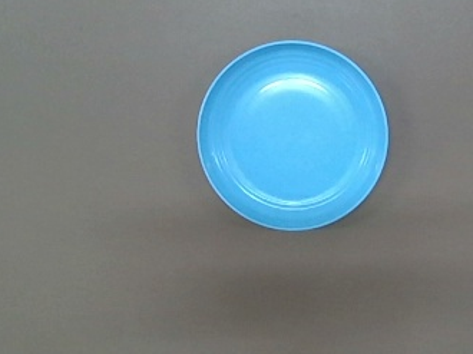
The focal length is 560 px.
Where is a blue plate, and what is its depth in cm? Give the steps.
Pixel: (291, 119)
Opposite edges: (250, 50), (335, 219)
Apparent size = √((335 − 250)² + (219 − 50)²) = 189 px
True size ≈ 19.6 cm
Distance = focal length × true size ÷ apparent size = 560 × 19.6 ÷ 189 = 58.1 cm
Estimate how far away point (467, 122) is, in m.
0.596
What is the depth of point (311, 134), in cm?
59.3
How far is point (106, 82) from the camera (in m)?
0.592
